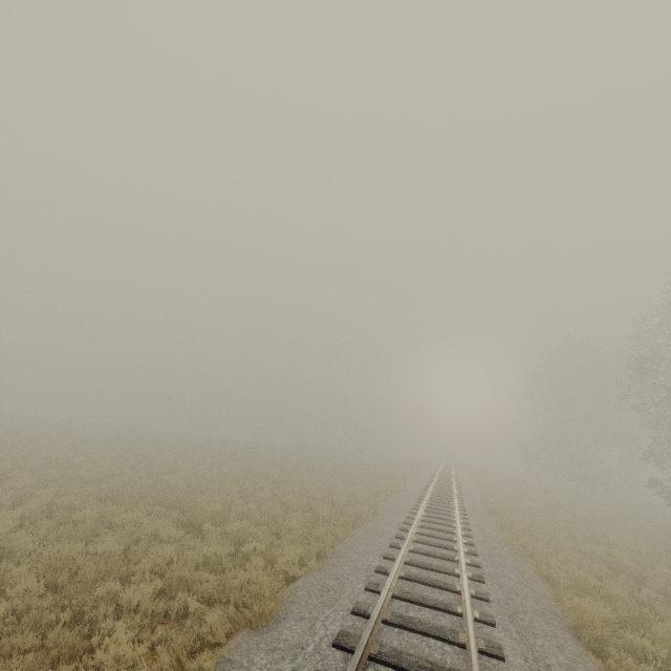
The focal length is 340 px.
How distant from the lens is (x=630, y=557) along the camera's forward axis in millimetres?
12711

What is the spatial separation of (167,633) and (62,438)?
28.2 meters

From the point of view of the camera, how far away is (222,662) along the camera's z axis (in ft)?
15.6

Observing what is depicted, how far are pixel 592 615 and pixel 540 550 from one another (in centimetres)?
695

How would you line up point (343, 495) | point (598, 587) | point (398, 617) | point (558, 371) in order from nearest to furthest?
point (398, 617) → point (598, 587) → point (343, 495) → point (558, 371)

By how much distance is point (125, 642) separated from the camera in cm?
502

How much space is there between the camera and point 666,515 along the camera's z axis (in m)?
25.3

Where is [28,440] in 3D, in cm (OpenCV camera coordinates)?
(-2117, 727, 2316)

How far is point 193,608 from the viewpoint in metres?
6.07

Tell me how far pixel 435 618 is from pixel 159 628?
4.89 metres

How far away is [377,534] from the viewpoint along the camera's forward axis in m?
11.7

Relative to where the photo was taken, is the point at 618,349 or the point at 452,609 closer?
the point at 452,609

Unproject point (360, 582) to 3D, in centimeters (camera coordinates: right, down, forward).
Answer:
(54, 542, 736)

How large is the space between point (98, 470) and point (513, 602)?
1830 centimetres

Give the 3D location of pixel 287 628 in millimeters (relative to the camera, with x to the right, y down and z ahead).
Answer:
(-799, 4906, 5617)

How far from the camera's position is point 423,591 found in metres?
7.29

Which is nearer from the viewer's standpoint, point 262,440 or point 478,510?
point 478,510

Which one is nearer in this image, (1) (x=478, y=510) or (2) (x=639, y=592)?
(2) (x=639, y=592)

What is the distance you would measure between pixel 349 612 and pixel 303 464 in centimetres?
2377

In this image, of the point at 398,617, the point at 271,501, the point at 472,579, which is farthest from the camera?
the point at 271,501

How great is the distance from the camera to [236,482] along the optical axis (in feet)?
60.0

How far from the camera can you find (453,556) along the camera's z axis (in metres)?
9.70
